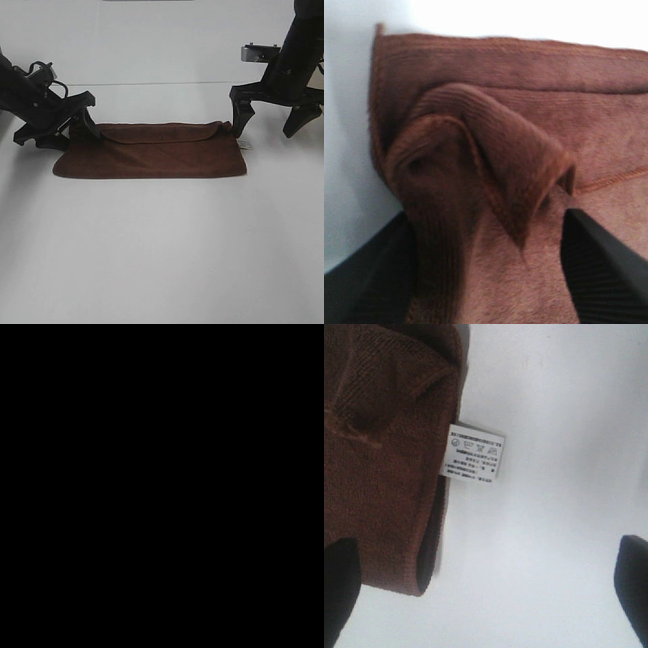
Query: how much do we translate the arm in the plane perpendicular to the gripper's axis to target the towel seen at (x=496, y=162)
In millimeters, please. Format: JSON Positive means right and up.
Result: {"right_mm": 3, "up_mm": 26}
